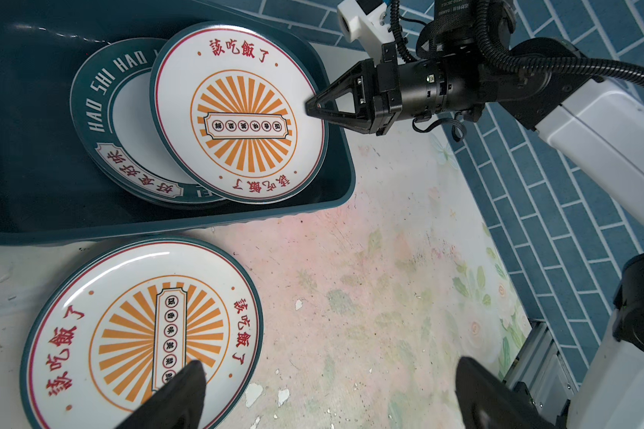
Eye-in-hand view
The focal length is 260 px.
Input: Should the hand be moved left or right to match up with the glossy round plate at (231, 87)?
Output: left
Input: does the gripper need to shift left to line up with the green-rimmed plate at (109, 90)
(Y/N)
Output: Y
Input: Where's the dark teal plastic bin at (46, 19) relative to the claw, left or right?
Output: left
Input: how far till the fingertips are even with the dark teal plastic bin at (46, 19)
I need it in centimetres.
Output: approx. 25.3 centimetres
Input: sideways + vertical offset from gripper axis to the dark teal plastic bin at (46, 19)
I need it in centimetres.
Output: 27.4 centimetres to the left / 14.3 centimetres up
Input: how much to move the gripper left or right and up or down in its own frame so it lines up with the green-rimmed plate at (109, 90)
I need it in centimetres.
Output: 21.2 centimetres to the left / 8.3 centimetres up
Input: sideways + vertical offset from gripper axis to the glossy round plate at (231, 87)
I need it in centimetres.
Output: 11.1 centimetres to the left / 8.5 centimetres up
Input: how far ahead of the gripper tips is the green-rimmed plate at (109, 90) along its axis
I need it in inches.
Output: approx. 8.7 inches
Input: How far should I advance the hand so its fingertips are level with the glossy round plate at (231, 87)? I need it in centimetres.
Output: approx. 27.3 centimetres
